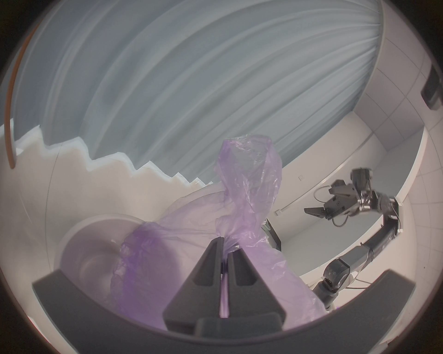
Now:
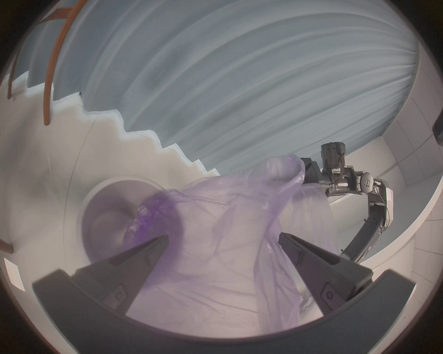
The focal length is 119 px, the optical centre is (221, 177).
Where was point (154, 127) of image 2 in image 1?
[122, 148]
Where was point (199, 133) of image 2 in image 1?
[173, 145]
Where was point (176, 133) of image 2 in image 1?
[147, 150]
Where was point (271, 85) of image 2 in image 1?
[240, 81]
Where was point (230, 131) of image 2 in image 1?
[205, 137]
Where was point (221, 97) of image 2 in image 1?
[189, 101]
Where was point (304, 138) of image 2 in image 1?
[280, 129]
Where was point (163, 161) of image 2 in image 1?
[139, 184]
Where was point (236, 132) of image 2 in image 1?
[212, 137]
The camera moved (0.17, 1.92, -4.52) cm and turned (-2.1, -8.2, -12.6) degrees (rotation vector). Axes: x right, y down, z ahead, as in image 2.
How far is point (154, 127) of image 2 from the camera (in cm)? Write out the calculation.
Same point in image 1: (122, 148)
Lens distortion: too large to triangulate
Depth ≈ 52.0 cm
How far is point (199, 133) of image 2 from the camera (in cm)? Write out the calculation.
Same point in image 1: (173, 145)
Lens distortion: small
Without the rotation = (173, 145) rotated by (2.1, 8.2, 12.6) degrees = (199, 134)
Parallax in y = 134 − 133 = 1 px, too small to triangulate
Depth ≈ 62.1 cm
